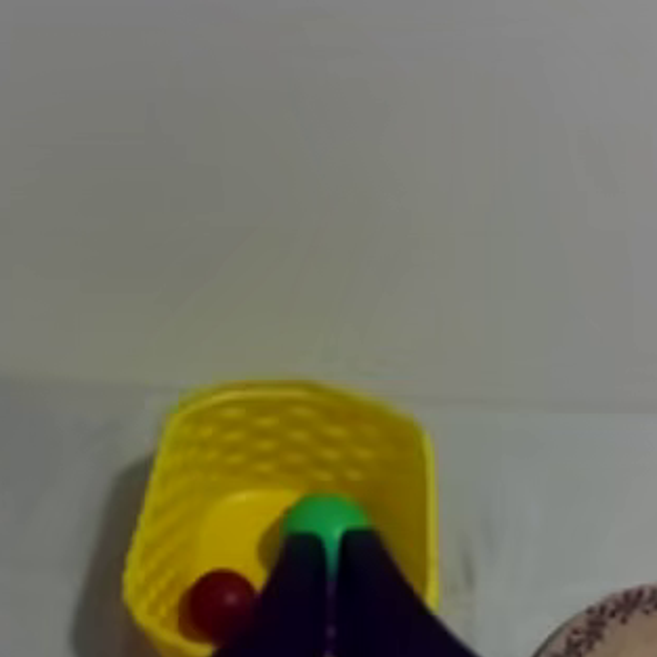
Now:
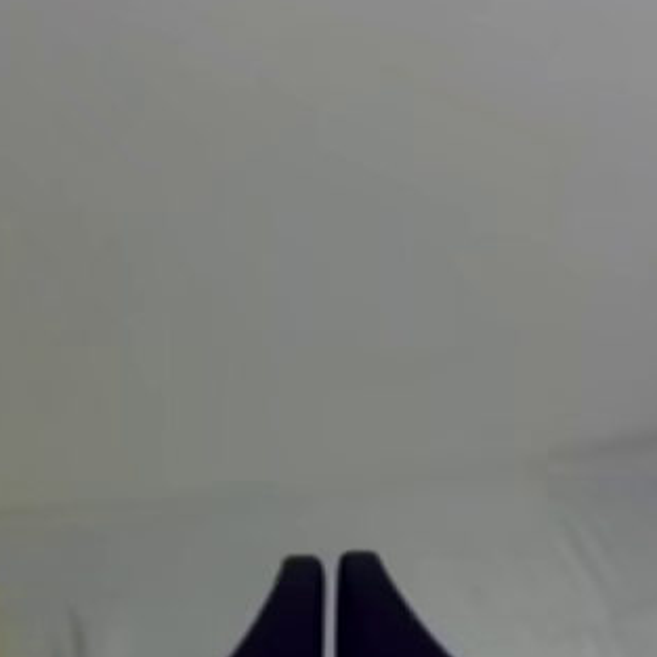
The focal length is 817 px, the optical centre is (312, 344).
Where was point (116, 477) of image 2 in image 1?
[529, 374]
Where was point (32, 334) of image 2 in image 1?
[488, 205]
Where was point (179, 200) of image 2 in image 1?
[633, 87]
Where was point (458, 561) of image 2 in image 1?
out of view
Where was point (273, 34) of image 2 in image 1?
out of view
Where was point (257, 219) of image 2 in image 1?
out of view
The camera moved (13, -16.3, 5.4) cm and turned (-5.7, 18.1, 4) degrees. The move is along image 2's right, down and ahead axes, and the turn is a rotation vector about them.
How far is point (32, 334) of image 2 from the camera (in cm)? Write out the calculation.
Match in image 1: (488, 205)
Lens distortion: too large to triangulate
Depth by eye ≈ 55.2 cm
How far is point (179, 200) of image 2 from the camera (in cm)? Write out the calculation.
Match in image 1: (633, 87)
Lens distortion: too large to triangulate
Depth by eye ≈ 51.6 cm
